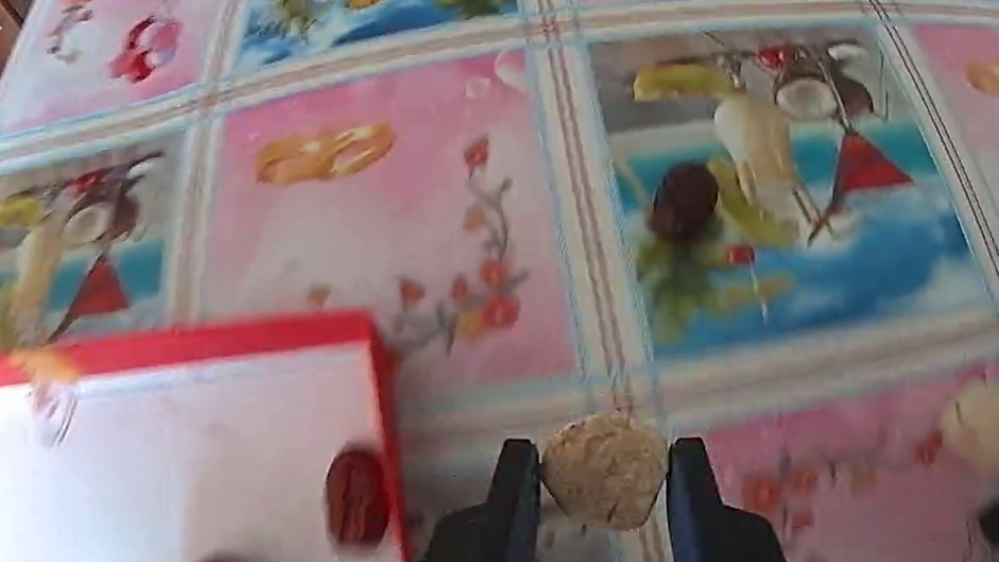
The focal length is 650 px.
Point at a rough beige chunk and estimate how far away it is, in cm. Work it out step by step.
Pixel: (602, 466)
Endpoints: (546, 447), (658, 490)
Span in pixels = √((658 - 546)² + (490 - 447)²) = 120 px
Actual span ≈ 2.2 cm
Depth = focal length · actual span / span in pixels = 650 · 2.2 / 120 = 11.9 cm
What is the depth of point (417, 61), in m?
0.23
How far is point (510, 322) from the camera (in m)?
0.20
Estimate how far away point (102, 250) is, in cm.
20.1
